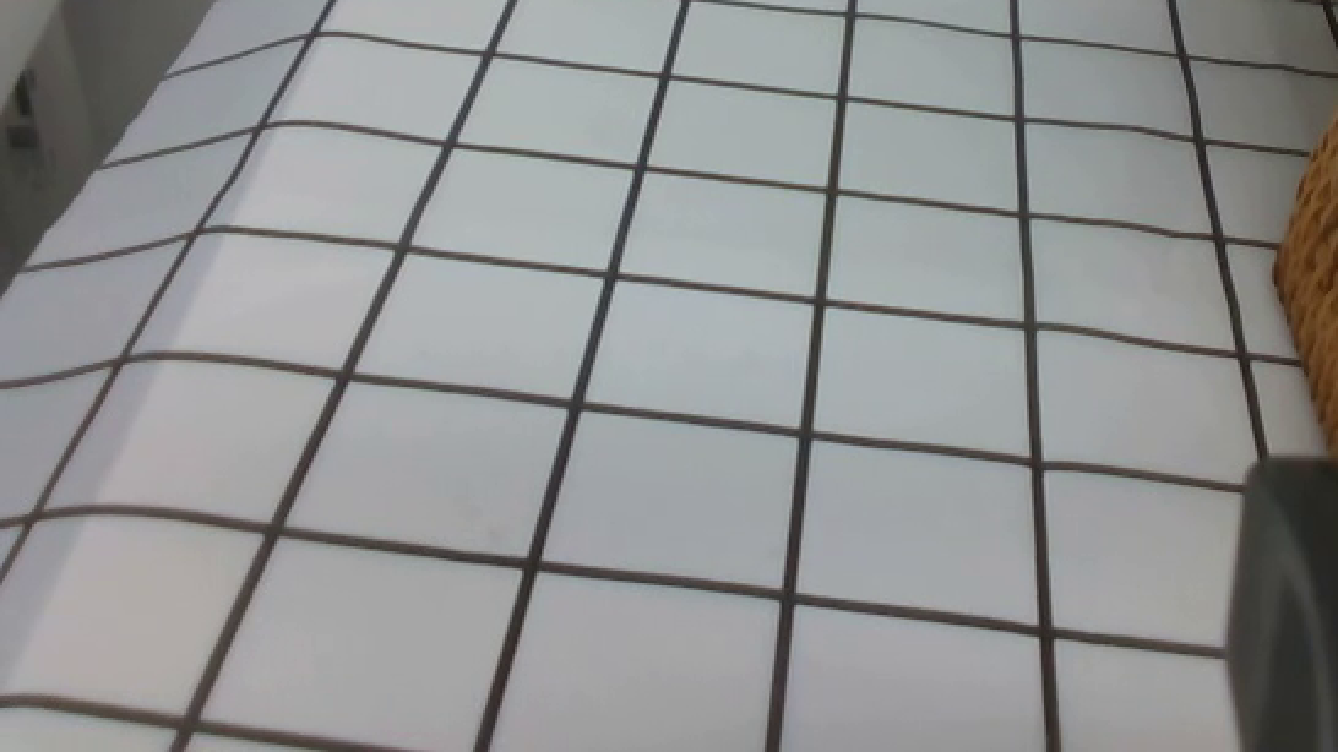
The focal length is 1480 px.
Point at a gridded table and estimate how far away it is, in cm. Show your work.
Pixel: (738, 214)
Endpoints: (60, 224), (1280, 314)
Apparent span = sqrt((1280 - 60)^2 + (314 - 224)^2) = 1223 px
True span ≈ 34.3 cm
Distance from the camera = focal length * true span / apparent span = 1480 * 34.3 / 1223 = 41.5 cm
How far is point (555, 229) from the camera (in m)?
0.417
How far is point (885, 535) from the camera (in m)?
0.348
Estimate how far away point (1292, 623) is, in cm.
9.5
